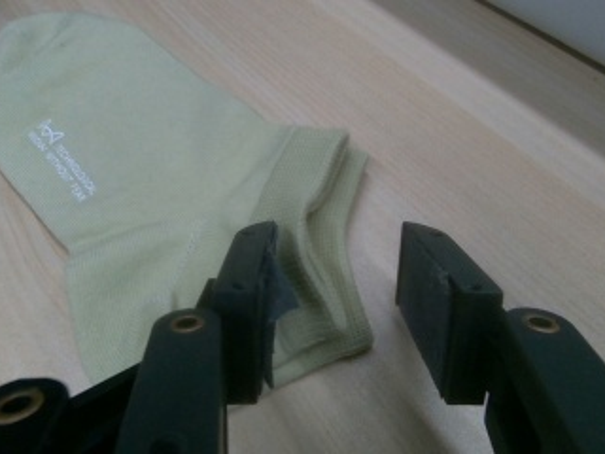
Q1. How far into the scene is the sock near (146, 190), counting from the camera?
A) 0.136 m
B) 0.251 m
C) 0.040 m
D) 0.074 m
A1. A

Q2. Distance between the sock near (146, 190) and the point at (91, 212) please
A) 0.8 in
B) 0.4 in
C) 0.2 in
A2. A

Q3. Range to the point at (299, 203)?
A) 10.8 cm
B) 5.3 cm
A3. A

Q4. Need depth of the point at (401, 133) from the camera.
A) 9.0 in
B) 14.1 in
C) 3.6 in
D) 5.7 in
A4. D

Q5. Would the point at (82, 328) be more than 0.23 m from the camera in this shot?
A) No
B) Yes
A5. A

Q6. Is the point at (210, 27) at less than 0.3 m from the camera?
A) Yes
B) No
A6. A

